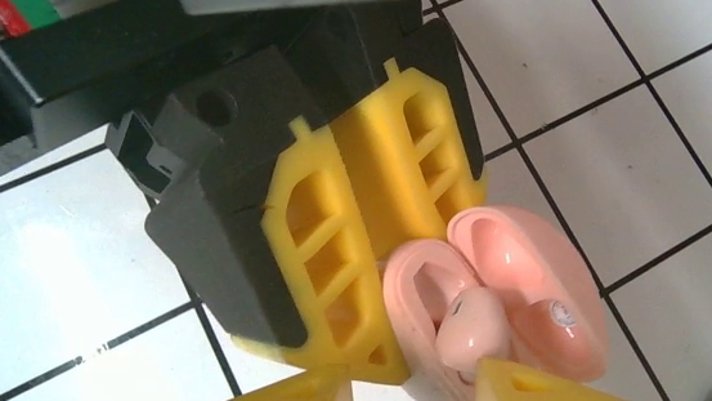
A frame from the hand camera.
[request] To stack the white tile at (666, 0) on top of the pale pink earbud at (474, 330), which way across the picture must the white tile at (666, 0) be moved, right or left?
[reply] left
[request] Trading the positions of the white tile at (666, 0) and the pale pink earbud at (474, 330), which of them, the white tile at (666, 0) or the pale pink earbud at (474, 330), moves to the right?
[reply] the pale pink earbud
[request] Compared with the pale pink earbud at (474, 330), does the white tile at (666, 0) need the focus ring turned more toward minimum focus?
[reply] no
